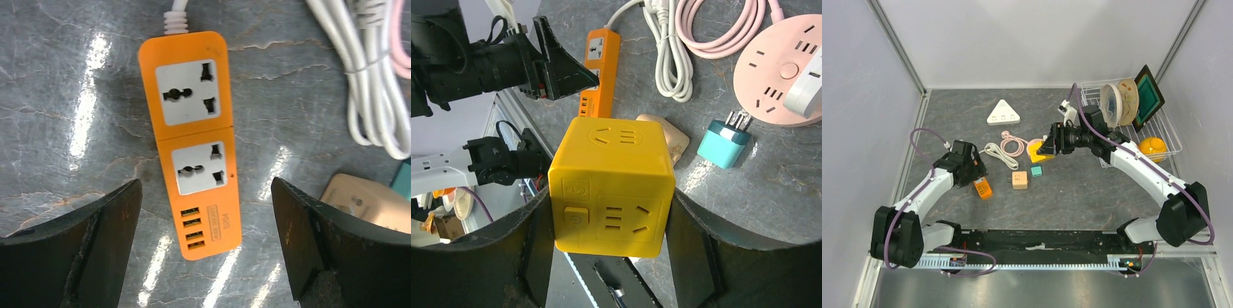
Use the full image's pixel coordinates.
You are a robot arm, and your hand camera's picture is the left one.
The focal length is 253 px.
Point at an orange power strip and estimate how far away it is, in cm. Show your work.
Pixel: (193, 141)
Edge pixels: (157, 148), (234, 142)
Size in the image = √((234 − 157)² + (148 − 142)²) = 77 px
True size ≈ 4.9 cm
Depth = focal length × true size ÷ size in the image = 253 × 4.9 ÷ 77 = 16.1 cm
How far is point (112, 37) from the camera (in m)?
0.150
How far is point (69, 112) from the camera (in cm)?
16.1
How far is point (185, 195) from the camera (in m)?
0.170
